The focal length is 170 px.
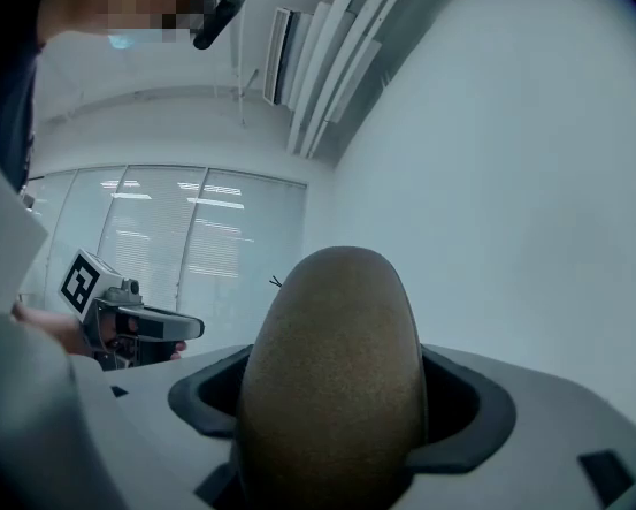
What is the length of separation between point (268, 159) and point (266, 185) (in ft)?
1.145

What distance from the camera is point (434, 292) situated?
0.510m

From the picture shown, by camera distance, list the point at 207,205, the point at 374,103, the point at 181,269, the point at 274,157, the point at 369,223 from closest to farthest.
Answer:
the point at 369,223
the point at 374,103
the point at 181,269
the point at 207,205
the point at 274,157

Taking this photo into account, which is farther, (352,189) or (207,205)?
(207,205)

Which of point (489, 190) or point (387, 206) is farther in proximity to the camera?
point (387, 206)

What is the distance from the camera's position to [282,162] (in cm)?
185.3

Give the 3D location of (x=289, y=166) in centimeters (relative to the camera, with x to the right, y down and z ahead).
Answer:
(-33.6, -100.0, 186.3)

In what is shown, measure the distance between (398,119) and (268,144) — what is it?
157.1cm

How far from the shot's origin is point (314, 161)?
1.957 m

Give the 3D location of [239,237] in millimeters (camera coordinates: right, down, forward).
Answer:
(-736, -164, 1587)

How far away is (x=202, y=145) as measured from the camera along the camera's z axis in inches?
65.14

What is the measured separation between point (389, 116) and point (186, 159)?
6.635 feet

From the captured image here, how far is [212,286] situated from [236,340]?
1.712 feet

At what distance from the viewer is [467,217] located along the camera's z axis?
417mm

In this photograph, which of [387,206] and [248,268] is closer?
[387,206]

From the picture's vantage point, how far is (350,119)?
172.2 cm

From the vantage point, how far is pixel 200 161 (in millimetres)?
1617

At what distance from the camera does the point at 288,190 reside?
1.816 metres

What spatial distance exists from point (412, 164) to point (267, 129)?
1.980m

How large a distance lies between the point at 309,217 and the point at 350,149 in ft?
2.575

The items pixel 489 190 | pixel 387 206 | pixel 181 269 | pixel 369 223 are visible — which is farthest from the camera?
pixel 181 269

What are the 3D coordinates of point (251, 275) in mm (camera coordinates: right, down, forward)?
(-608, 185, 1543)

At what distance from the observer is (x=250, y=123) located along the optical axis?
1.855 m
